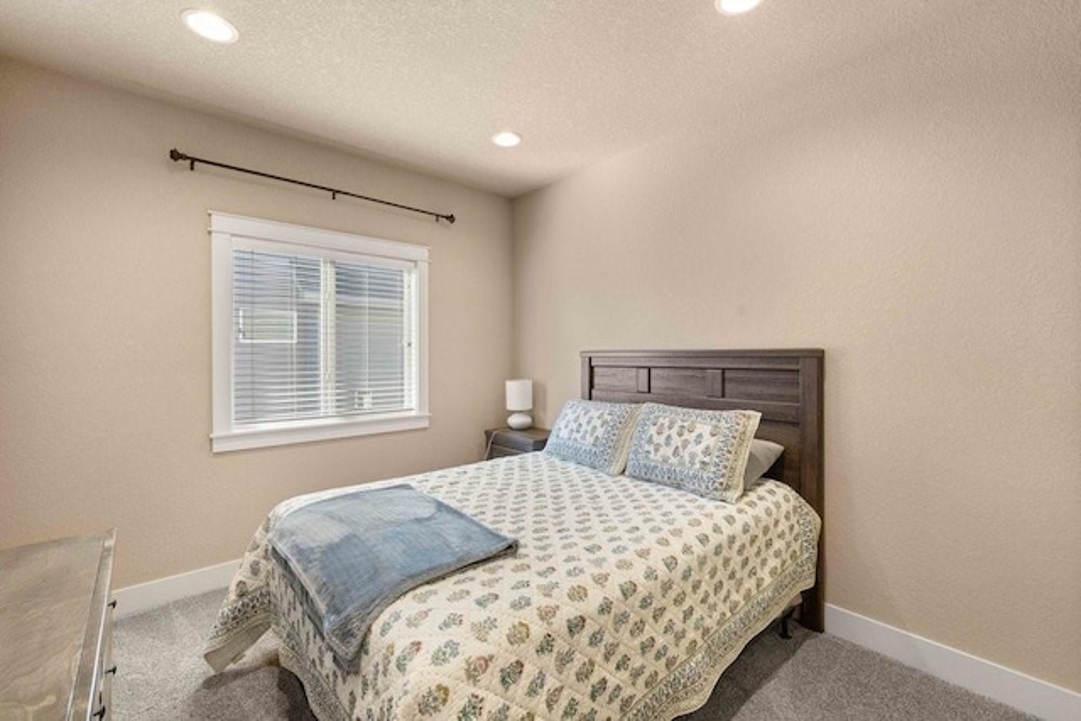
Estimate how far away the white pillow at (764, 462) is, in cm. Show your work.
Opposite edges: (757, 438), (745, 490)
Real size ≈ 25.1 cm
Apparent size = √((757 − 745)² + (490 − 438)²) = 53 px
Focal length ≈ 470 px
Depth = focal length × real size ÷ apparent size = 470 × 25.1 ÷ 53 = 222.6 cm
